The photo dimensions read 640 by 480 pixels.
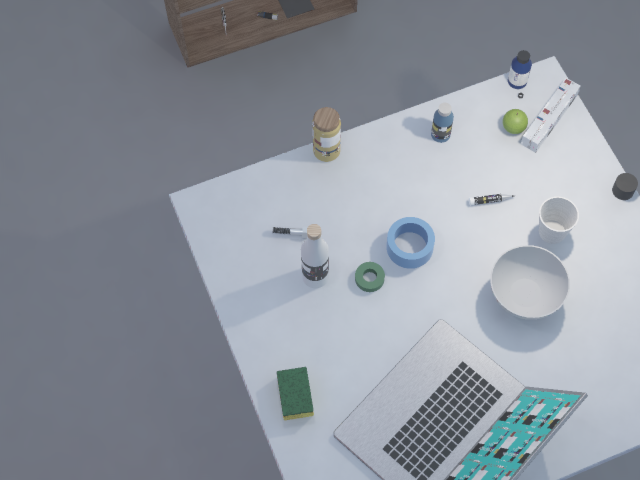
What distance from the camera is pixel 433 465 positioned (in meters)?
2.38

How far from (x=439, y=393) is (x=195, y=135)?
5.353 ft

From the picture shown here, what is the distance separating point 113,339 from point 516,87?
145.3 centimetres

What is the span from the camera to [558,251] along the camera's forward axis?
261.1cm

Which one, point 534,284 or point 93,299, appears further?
point 93,299

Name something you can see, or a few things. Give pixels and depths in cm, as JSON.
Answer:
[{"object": "box", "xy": [550, 115], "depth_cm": 272.5}]

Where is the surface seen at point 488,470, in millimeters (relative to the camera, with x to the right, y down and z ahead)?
(333, 455, 2271)

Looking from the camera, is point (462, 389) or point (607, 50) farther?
point (607, 50)

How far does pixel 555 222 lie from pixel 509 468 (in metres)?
0.66

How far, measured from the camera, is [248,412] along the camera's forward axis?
11.039 ft

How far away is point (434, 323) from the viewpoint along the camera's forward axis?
8.322ft

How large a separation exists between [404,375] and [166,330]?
3.931 ft

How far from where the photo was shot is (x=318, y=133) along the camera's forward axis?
8.560 ft

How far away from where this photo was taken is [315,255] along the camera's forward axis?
2438mm

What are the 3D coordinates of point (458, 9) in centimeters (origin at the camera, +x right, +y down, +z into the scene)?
(48.1, -80.1, 399.8)

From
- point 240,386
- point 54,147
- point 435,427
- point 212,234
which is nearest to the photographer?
point 435,427

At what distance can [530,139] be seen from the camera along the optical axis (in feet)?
8.85

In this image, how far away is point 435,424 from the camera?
2.42m
